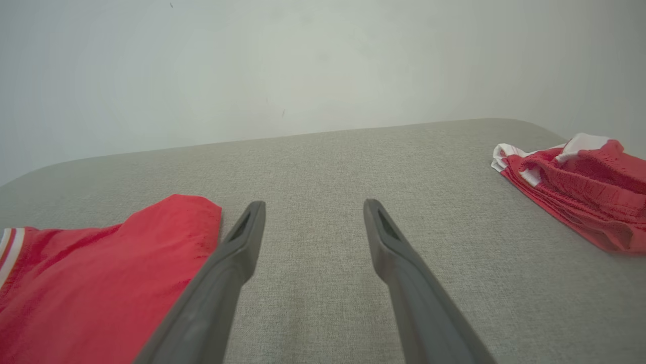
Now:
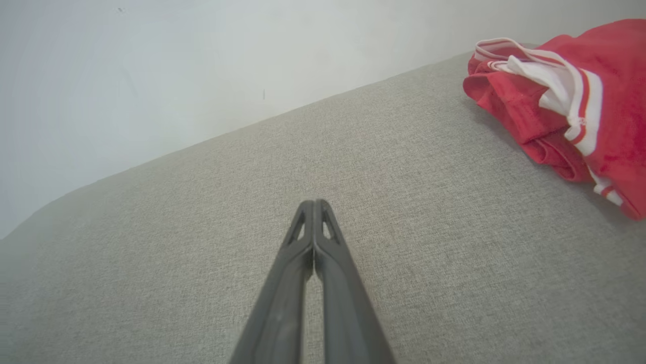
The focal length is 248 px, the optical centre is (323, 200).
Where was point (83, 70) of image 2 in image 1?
[119, 49]
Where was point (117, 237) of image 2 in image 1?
[124, 217]
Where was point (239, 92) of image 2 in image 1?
[262, 105]
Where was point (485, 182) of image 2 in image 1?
[478, 238]
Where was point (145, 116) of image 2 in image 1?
[166, 105]
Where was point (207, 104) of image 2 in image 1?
[229, 109]
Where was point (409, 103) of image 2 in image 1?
[420, 153]
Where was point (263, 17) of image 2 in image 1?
[301, 46]
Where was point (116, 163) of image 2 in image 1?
[123, 142]
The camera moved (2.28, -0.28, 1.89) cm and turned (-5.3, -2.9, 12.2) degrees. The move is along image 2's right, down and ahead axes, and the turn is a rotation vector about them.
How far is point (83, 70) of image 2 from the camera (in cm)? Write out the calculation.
Match in image 1: (119, 49)
Lens distortion: too large to triangulate
Estimated depth ≈ 51.3 cm
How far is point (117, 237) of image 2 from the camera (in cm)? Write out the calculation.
Match in image 1: (124, 217)
Lens distortion: small
Corrected for the turn = (124, 217) rotated by (5.3, 2.9, -12.2) degrees = (151, 232)
Disparity in x = 151 - 117 = 34 px
Pixels from centre = 151 - 323 = -172 px
Depth = (focal length · move right - pixels from centre · move ahead) / disparity = (248 · 2.28 - (-172) · 1.89) / 34 = (565.44 - (-325.08)) / 34 = 890.52 / 34 = 26.2 cm
